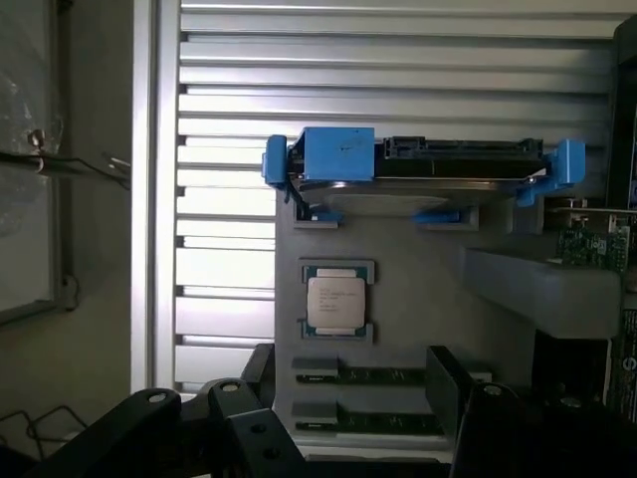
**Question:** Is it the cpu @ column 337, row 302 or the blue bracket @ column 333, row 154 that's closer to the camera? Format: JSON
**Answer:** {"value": "blue bracket"}

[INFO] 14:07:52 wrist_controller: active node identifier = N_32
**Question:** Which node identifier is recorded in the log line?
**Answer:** N_32

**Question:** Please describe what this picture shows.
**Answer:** The picture shows a view past black gripper fingers of computer components resting in grey holders on a slotted metal surface.

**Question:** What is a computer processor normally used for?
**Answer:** Executing program instructions

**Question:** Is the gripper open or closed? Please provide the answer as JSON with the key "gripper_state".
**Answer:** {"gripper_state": "open"}

